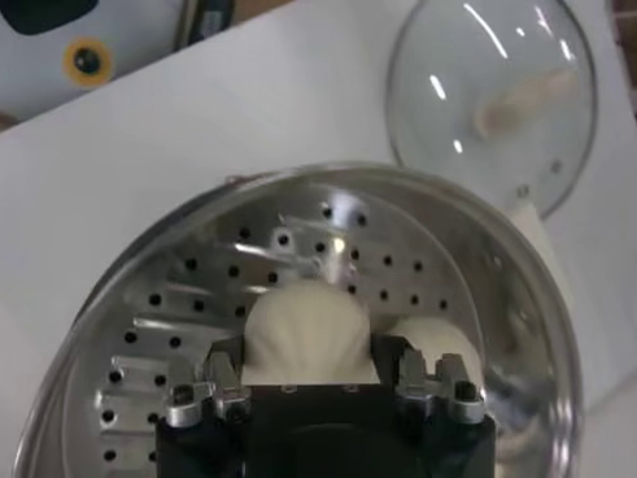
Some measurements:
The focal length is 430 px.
1. Ranking the point at (123, 231) and the point at (392, 21) by distance from the camera, which comes out farther?
the point at (392, 21)
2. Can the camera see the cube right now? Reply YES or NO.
NO
3. Give the pixel coordinates of the holed tray.
(183, 312)
4. How far apart, point to point, are the point at (203, 79) and the point at (265, 95)?
58 mm
